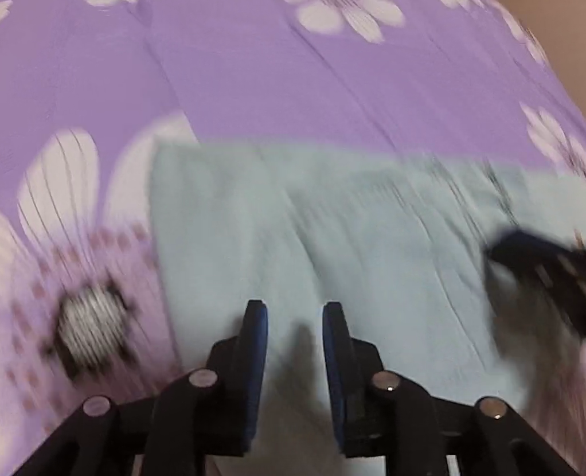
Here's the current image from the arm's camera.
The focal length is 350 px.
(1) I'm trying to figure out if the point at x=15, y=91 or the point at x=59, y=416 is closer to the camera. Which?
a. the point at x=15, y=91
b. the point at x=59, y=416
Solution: b
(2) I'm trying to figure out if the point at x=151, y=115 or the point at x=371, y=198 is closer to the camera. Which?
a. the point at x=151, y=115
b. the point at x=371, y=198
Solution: b
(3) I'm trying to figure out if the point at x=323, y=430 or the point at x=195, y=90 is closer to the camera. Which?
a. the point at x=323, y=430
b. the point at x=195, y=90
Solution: a
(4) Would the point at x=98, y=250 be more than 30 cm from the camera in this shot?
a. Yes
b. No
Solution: b
